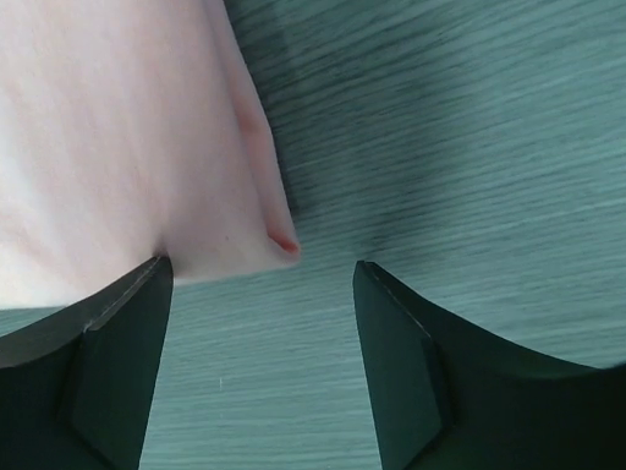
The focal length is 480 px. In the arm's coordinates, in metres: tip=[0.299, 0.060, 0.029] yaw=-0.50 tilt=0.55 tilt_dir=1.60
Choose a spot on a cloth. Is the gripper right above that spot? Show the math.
Cloth: pixel (75, 132)
Spot straight below the gripper: (264, 262)
Error right in the image ≈ -0.063 m
Error up in the image ≈ 0.038 m
Image right, in the arm's axes = (cos(yaw), sin(yaw)) = (cos(-0.50), sin(-0.50)) = (0.878, -0.479)
Image up, in the arm's axes = (-sin(yaw), cos(yaw)) = (0.479, 0.878)
Move = error right × image right + error up × image up = -0.063 × (0.878, -0.479) + 0.038 × (0.479, 0.878) = (-0.037, 0.064) m
Goal = tip + move = (0.299, 0.060) + (-0.037, 0.064) = (0.262, 0.124) m
Length of the move = √((-0.037)² + 0.064²) = 0.074 m
Lined up (within 0.02 m)? 0.074 ≥ 0.02, so no
